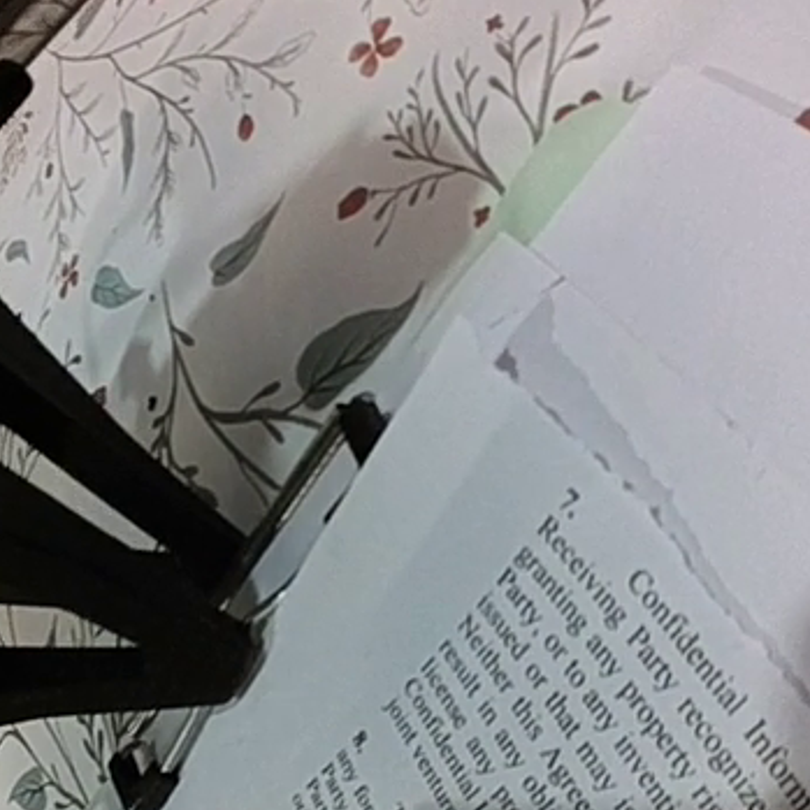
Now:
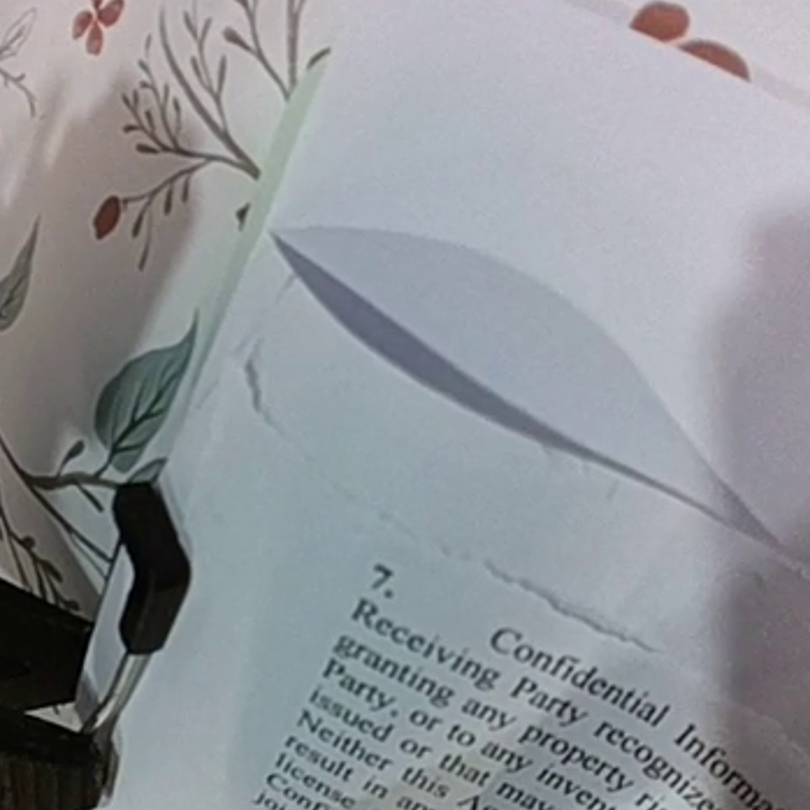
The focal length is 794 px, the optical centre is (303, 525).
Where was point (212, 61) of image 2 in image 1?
[474, 98]
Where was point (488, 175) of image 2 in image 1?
[682, 205]
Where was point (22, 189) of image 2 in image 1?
[270, 172]
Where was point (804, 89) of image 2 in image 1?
out of view
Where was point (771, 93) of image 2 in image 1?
out of view
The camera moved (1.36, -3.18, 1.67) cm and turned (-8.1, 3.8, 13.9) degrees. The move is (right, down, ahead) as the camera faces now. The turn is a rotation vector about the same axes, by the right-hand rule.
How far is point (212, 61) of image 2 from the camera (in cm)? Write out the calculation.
Match in image 1: (474, 98)
Lens distortion: too large to triangulate
Depth ≈ 9.4 cm
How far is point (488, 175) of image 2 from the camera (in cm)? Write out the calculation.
Match in image 1: (682, 205)
Lens distortion: too large to triangulate
Depth ≈ 7.1 cm
